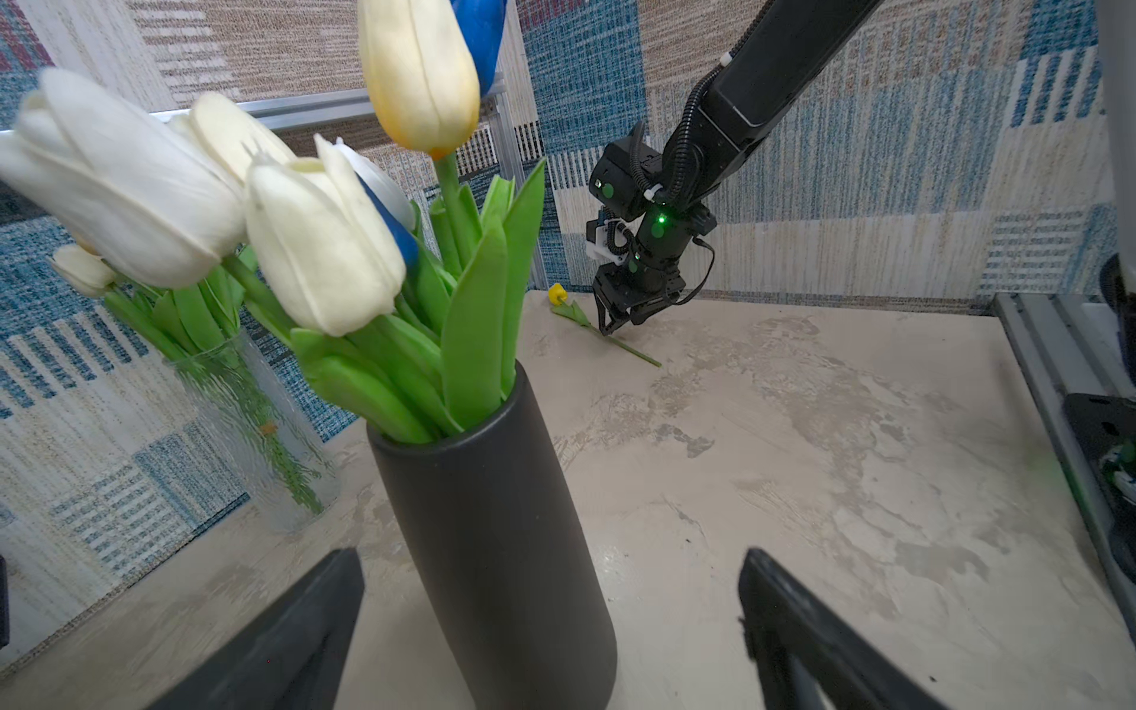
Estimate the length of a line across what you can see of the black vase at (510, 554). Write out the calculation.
Actual span: about 7.7 cm
Endpoints: (424, 586), (581, 528)
Span in pixels = sqrt((581 - 424)^2 + (586 - 528)^2) = 167 px
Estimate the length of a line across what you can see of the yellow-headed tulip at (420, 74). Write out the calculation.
Actual span: about 3.0 cm
Endpoints: (366, 85), (474, 65)
Span in pixels = sqrt((474 - 366)^2 + (85 - 65)^2) = 110 px
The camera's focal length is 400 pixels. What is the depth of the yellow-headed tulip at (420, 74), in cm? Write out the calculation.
Depth = focal length * actual span / span in pixels = 400 * 3.0 / 110 = 10.9 cm
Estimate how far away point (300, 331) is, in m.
0.10
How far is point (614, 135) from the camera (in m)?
0.68
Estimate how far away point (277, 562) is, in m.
0.40
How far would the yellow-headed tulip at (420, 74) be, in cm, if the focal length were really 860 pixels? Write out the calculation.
Depth = focal length * actual span / span in pixels = 860 * 3.0 / 110 = 23.5 cm
